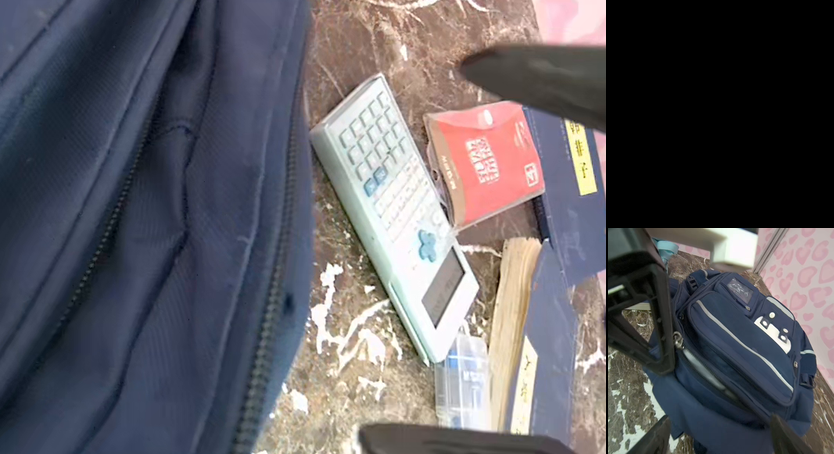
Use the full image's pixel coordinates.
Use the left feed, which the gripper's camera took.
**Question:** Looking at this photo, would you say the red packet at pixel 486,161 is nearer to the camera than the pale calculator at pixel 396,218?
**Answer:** no

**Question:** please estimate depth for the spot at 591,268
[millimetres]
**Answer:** approx. 598 mm

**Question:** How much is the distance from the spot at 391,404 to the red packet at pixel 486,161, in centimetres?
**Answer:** approx. 22.3 cm

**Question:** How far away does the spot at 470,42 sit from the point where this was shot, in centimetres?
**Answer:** approx. 51.0 cm

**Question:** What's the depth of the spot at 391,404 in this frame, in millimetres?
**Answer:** approx. 341 mm

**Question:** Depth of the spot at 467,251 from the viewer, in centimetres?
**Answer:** approx. 44.5 cm

